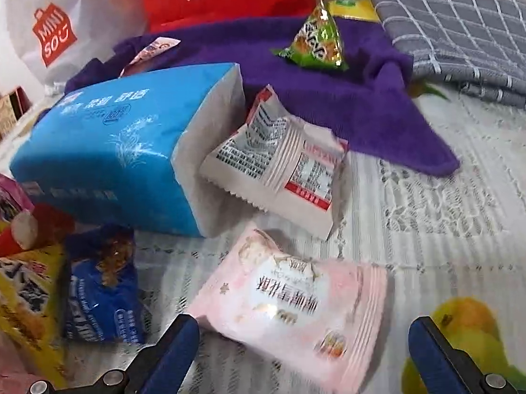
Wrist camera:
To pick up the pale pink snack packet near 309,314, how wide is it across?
0.042 meters
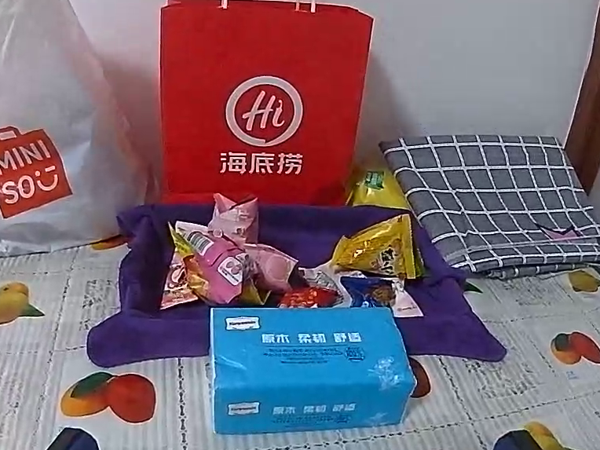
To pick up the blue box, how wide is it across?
0.098 meters
